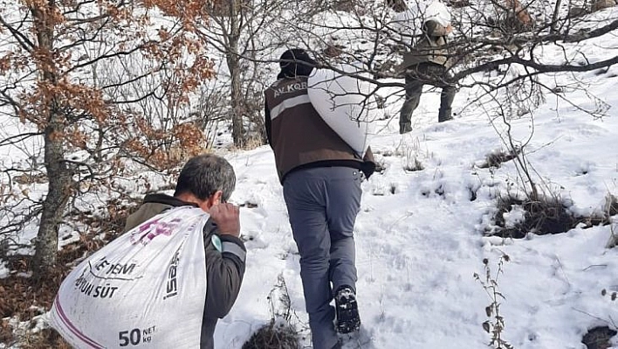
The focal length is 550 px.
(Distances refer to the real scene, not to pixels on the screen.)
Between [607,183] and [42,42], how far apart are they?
469 cm

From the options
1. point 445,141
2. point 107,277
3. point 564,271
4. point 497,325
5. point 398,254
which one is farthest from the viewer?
point 445,141

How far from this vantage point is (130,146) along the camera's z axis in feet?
16.2

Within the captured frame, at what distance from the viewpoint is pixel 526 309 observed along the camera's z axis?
10.7 feet

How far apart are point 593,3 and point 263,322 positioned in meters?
2.78

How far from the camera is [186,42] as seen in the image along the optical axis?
471 centimetres

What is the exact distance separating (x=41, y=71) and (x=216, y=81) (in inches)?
223

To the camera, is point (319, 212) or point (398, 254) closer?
point (319, 212)

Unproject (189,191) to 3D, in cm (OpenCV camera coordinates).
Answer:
(-48, 7, 221)

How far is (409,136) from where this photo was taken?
625 cm

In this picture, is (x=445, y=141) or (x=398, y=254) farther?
(x=445, y=141)

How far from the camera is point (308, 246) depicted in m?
3.19

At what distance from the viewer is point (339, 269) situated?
3.16 meters

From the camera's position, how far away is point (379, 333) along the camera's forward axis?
138 inches

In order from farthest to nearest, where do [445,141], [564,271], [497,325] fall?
[445,141]
[564,271]
[497,325]

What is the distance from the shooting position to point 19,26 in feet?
15.4

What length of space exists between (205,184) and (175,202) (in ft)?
0.45

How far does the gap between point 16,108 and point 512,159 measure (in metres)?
4.30

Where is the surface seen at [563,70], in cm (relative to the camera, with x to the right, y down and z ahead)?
(116, -47, 252)

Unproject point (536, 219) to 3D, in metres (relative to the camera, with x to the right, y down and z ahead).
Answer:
(1.63, 0.32, 3.95)

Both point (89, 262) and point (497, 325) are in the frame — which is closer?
point (89, 262)

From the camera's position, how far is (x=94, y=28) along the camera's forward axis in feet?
17.0

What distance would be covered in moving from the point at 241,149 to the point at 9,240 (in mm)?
3424
